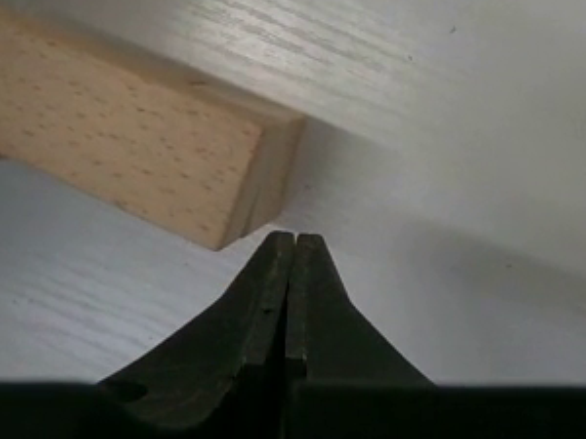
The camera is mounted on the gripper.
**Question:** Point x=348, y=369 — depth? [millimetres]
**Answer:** 83 millimetres

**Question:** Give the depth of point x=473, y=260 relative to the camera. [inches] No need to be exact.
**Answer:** 8 inches

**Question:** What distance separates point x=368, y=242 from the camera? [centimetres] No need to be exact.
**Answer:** 20 centimetres

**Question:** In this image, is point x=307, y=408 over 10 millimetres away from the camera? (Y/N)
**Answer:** Y

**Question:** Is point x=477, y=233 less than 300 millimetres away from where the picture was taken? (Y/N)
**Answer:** Y

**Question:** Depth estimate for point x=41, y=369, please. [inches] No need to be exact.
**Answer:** 9 inches

